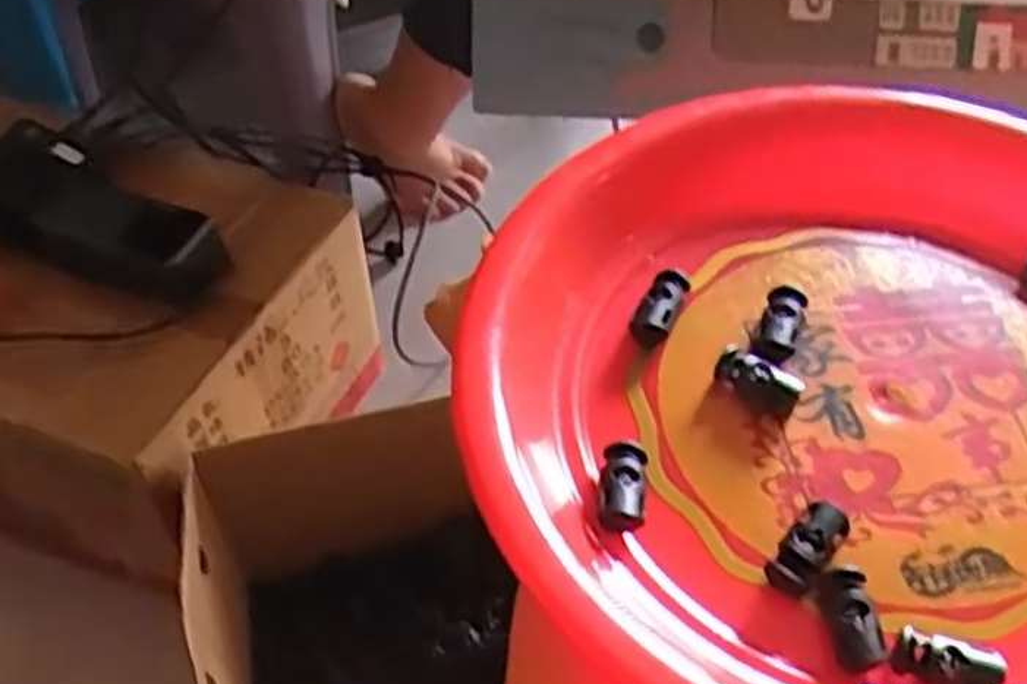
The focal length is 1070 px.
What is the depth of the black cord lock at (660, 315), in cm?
35.1
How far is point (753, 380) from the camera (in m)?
0.33
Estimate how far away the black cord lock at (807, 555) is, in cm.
29.8
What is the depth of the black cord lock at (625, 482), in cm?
30.7
